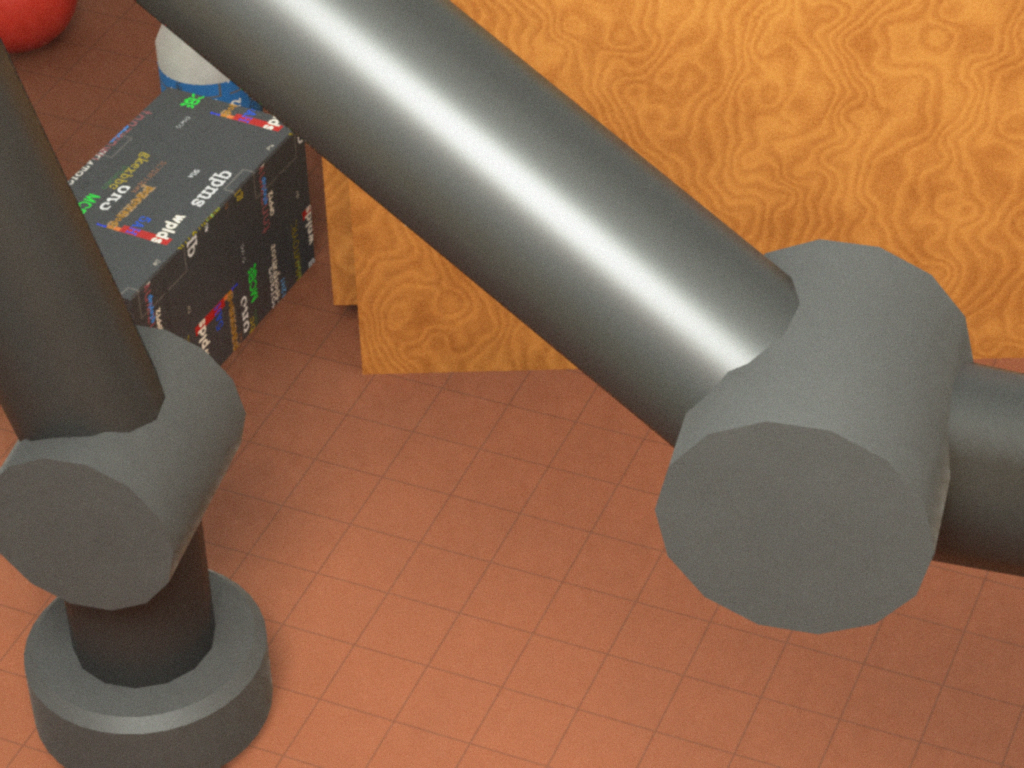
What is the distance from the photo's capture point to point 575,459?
1036mm

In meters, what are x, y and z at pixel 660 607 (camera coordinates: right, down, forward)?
(0.054, 0.082, 0.972)

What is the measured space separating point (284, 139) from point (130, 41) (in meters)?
0.23

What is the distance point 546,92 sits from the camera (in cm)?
62.9

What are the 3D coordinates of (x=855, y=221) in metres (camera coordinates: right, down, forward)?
(0.134, -0.063, 1.034)

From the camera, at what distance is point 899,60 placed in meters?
0.99

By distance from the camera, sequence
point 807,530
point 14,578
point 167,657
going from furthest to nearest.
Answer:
point 14,578 > point 167,657 > point 807,530

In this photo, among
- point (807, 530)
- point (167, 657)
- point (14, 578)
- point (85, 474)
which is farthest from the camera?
point (14, 578)

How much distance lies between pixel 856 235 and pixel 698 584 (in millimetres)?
441

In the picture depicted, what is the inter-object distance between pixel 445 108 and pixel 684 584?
396 mm

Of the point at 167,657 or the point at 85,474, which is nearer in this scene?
the point at 85,474

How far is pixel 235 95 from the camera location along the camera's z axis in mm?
1152

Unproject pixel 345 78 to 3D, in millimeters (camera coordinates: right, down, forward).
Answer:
(-39, -72, 623)

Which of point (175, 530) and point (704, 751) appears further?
point (704, 751)

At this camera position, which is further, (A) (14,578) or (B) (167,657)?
(A) (14,578)

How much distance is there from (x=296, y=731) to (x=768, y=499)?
1.210 ft

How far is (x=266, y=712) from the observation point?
926 millimetres

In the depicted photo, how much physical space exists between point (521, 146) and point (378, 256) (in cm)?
42.8

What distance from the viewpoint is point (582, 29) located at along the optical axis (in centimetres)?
97.7

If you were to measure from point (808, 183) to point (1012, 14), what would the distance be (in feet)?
0.34

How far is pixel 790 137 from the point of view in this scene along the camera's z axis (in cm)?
100.9

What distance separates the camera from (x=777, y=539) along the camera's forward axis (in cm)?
60.5

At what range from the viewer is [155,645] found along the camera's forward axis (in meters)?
0.89
